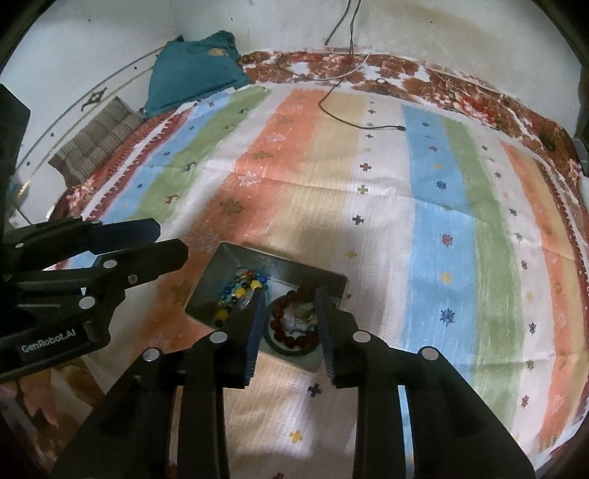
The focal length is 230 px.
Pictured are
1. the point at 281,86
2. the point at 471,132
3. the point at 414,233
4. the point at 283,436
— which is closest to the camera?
the point at 283,436

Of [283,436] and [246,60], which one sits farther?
[246,60]

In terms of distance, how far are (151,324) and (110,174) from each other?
49.2cm

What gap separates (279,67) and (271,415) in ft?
3.23

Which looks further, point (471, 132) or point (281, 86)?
point (281, 86)

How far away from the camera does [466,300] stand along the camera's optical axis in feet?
0.74

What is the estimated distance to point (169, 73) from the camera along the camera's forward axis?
0.61 m

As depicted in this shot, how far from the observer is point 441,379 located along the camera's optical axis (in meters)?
0.05

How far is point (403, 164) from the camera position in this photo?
0.36 metres

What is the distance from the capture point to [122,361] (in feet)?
0.68

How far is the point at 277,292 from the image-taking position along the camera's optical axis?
25.9 cm

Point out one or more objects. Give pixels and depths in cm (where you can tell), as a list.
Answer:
- mixed-bead string [241,291]
- cable [358,126]
- bead bracelet [291,328]
- striped cloth [386,191]: 32.8 cm
- tray [280,265]: 23.1 cm

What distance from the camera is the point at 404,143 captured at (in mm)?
397

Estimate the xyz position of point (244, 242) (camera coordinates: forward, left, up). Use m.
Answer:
(0.305, 0.067, -0.002)

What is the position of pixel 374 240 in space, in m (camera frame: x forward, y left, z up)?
(0.289, -0.108, 0.001)

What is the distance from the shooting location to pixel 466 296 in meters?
0.23

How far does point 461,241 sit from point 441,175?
0.466ft

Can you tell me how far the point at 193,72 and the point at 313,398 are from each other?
970 mm
